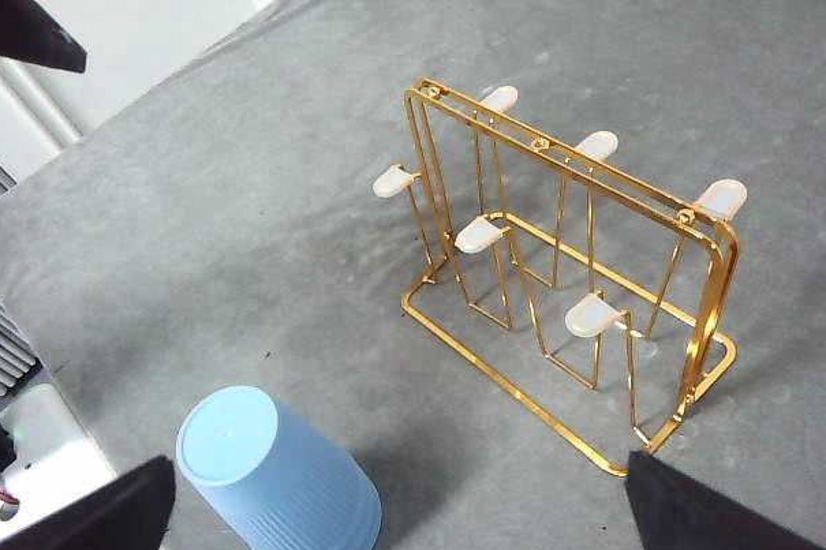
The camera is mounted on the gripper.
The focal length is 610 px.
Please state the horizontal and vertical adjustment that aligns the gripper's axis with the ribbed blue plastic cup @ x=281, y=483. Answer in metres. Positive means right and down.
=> [-0.064, 0.126]
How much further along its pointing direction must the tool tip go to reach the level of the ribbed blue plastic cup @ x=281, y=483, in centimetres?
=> 17.2
